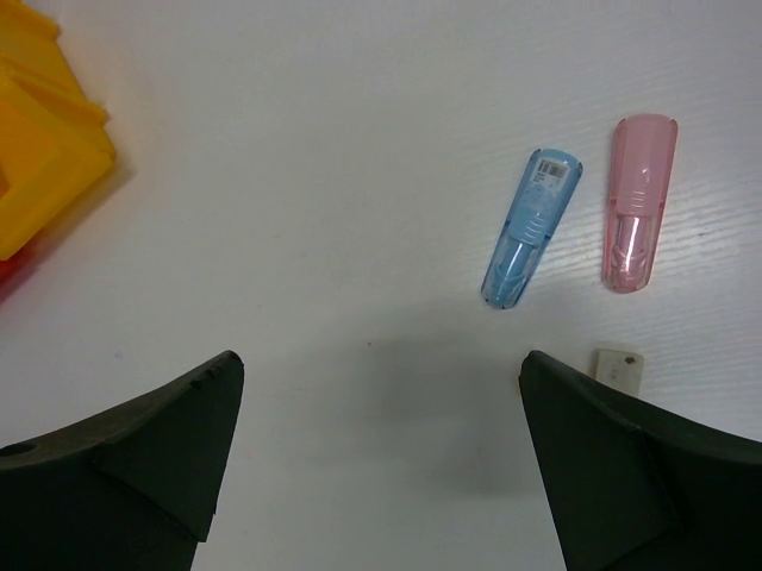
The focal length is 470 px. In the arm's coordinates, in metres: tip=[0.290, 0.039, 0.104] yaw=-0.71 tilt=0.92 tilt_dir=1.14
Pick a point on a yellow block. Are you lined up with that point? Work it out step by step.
Yellow block: at (56, 149)
Where the gripper would land if lowered vertically: (454, 336)
Offset right in the picture ≈ -0.248 m
Offset up in the picture ≈ 0.122 m
Picture right, in the arm's axes = (cos(yaw), sin(yaw)) = (cos(-0.71), sin(-0.71)) = (0.758, -0.652)
Picture up, in the arm's axes = (-sin(yaw), cos(yaw)) = (0.652, 0.758)
Move = offset right × picture right + offset up × picture up = -0.248 × (0.758, -0.652) + 0.122 × (0.652, 0.758) = (-0.108, 0.254) m
Goal = tip + move = (0.290, 0.039) + (-0.108, 0.254) = (0.182, 0.293) m
Length of the move = √((-0.108)² + 0.254²) = 0.276 m
Lined up (within 0.02 m)? 0.276 ≥ 0.02, so no
